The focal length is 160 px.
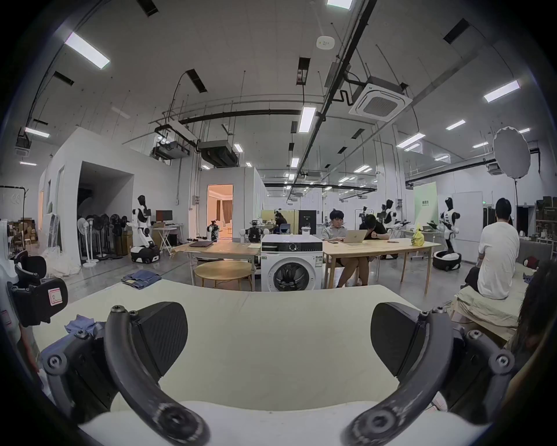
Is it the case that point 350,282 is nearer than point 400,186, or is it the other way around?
point 350,282

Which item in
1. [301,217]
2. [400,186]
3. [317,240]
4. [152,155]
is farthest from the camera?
[301,217]

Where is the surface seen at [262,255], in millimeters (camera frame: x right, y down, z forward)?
(-149, 300, 1499)

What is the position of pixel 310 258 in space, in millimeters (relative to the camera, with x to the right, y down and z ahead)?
(302, 333, 1499)

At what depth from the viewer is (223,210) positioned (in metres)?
6.42

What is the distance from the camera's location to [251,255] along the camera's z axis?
150.9 centimetres

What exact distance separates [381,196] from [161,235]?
7.86 metres

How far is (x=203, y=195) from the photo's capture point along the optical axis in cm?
620.4

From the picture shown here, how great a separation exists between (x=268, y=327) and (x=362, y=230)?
1764mm

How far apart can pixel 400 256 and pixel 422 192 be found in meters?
2.02

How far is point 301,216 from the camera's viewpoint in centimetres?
785.6

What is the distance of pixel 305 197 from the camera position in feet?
26.71

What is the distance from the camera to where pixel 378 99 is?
209.3cm

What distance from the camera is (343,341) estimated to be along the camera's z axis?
0.53 metres

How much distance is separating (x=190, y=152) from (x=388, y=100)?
644.4cm

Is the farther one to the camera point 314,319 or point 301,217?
point 301,217

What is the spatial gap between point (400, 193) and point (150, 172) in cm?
909.5

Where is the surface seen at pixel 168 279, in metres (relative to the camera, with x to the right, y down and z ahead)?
(-1.880, 0.963, 2.319)

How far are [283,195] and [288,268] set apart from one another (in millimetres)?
6714

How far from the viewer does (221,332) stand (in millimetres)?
588

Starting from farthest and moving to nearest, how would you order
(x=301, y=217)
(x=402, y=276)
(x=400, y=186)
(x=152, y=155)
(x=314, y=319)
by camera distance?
1. (x=301, y=217)
2. (x=400, y=186)
3. (x=152, y=155)
4. (x=402, y=276)
5. (x=314, y=319)

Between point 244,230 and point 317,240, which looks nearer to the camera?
point 317,240

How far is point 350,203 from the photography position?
7.61m
